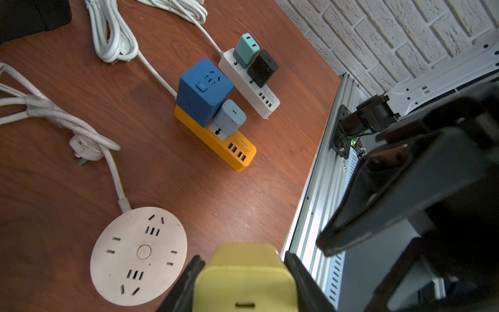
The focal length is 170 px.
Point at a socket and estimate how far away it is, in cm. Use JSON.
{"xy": [260, 98], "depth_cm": 37.8}
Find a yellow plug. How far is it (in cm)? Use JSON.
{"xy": [236, 150], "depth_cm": 30.8}
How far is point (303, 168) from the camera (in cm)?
41.5
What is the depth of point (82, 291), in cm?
19.6
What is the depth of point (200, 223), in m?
0.27
